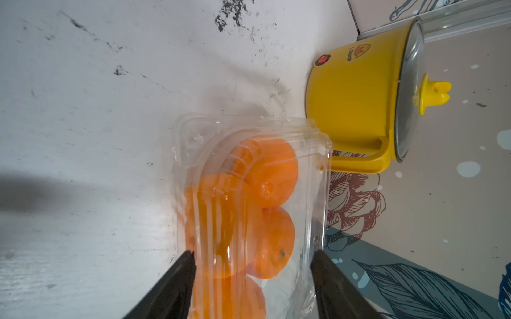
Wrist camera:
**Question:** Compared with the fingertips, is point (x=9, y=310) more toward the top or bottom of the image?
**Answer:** bottom

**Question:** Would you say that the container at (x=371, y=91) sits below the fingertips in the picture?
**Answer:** no

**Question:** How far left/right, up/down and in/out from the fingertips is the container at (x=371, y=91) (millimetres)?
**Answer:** 135 mm right, then 59 mm up, then 157 mm forward

